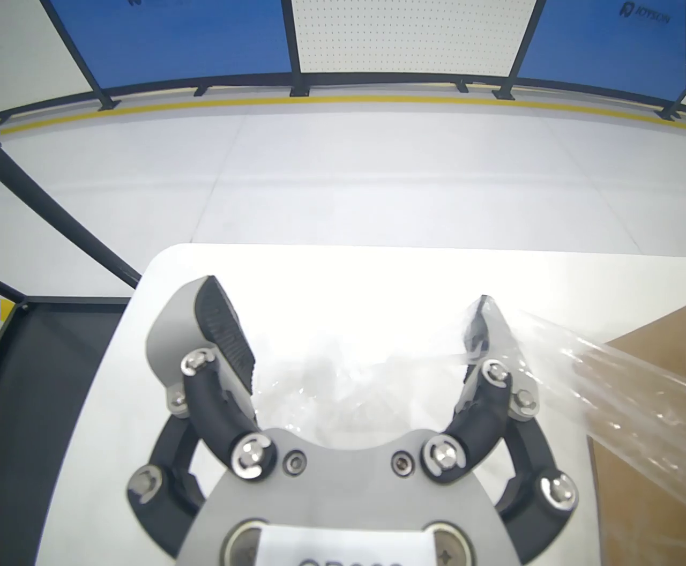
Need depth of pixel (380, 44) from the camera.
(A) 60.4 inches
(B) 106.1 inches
(A) 60.4 inches

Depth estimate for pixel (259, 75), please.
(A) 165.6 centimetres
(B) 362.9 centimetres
(A) 165.6 centimetres

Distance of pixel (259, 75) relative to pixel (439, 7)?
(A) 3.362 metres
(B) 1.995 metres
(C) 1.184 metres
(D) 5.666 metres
(C) 1.184 metres

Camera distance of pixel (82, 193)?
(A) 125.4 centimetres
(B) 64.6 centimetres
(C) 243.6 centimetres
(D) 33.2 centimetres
(A) 125.4 centimetres

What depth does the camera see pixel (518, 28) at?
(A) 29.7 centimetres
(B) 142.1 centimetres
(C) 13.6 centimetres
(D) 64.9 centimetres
(B) 142.1 centimetres

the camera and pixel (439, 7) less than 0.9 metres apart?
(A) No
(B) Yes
(A) No

